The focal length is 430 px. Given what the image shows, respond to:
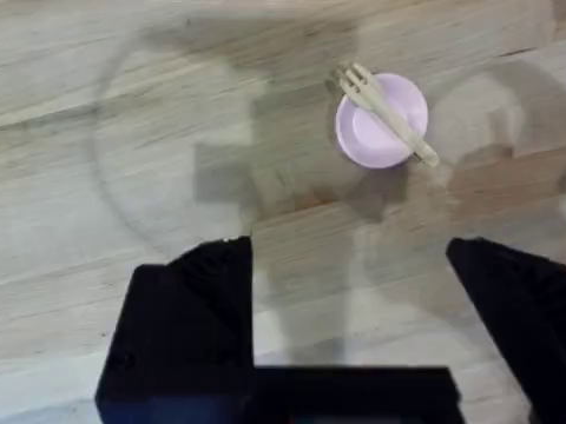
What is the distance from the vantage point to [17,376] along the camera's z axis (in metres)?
0.41

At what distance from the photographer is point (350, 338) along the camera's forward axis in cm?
43.7

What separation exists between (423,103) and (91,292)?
0.35 meters

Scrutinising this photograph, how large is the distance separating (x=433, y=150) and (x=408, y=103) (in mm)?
51

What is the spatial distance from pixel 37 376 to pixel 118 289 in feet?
0.42

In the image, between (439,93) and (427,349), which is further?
(427,349)

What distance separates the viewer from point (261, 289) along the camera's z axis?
41.4 centimetres

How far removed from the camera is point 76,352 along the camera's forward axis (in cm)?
41.3

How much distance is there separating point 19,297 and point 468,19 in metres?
0.47

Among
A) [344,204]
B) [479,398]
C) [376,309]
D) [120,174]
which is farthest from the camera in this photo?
[479,398]

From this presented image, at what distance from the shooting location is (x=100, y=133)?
365mm

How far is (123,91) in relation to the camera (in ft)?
1.18

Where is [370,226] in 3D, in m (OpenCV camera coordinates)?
(0.082, 0.014, 0.409)

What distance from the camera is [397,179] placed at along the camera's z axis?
0.40 m

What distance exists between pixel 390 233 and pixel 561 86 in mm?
193

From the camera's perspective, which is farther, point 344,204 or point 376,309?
point 376,309

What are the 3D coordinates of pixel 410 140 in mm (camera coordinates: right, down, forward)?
(110, -61, 379)

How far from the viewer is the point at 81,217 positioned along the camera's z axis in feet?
1.25

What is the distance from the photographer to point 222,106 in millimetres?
370

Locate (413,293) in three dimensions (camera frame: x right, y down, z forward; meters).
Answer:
(0.127, 0.081, 0.431)

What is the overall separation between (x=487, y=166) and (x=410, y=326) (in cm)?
17.1

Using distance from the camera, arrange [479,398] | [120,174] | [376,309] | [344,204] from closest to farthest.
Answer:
[120,174], [344,204], [376,309], [479,398]
